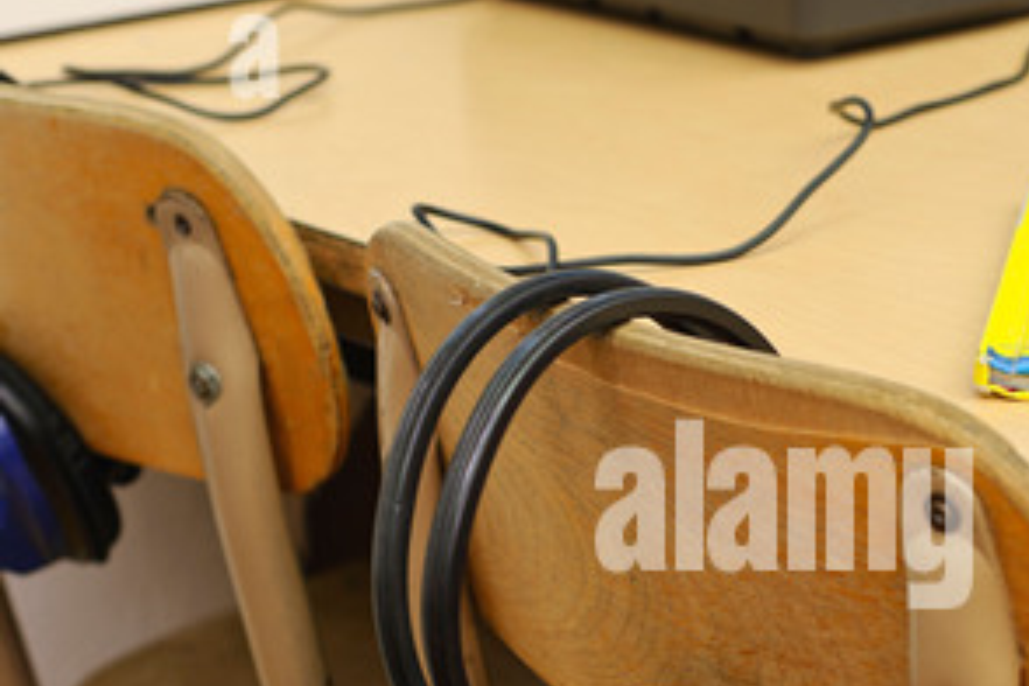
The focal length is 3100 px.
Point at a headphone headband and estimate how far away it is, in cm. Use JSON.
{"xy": [488, 449], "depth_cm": 77.1}
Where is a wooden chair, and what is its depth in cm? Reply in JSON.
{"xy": [820, 652], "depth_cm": 79.5}
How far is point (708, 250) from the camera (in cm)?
106.5
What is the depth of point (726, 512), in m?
0.795
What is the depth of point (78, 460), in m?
1.107
